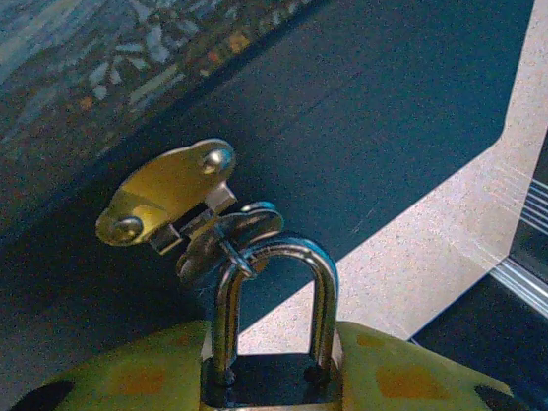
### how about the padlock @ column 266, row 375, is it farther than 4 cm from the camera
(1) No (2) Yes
2

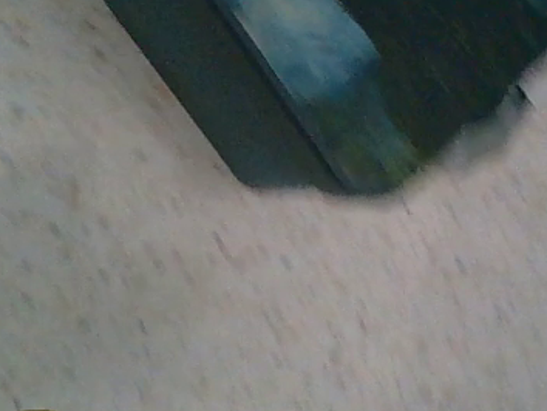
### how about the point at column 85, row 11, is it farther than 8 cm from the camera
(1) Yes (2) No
1

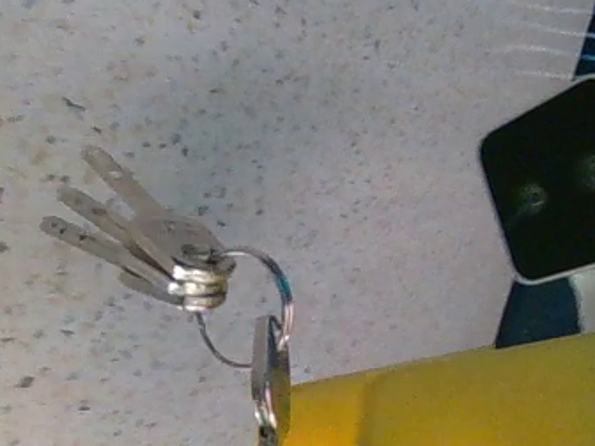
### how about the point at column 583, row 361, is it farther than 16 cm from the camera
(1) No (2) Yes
1

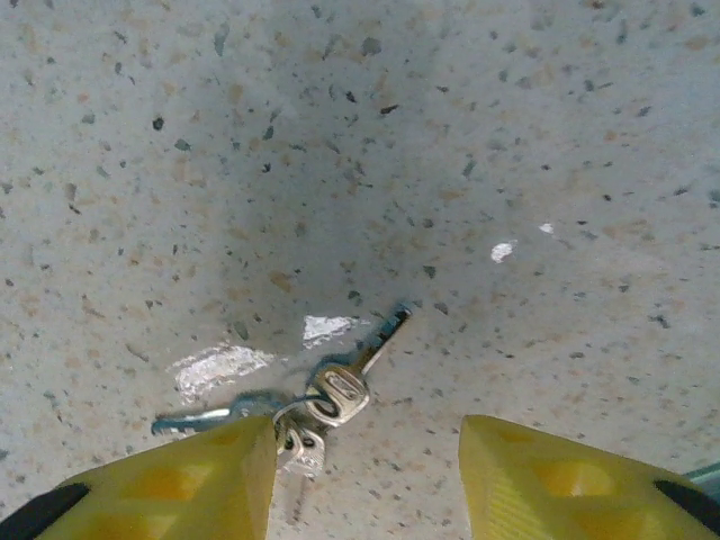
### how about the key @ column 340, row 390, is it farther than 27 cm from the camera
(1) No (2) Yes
1

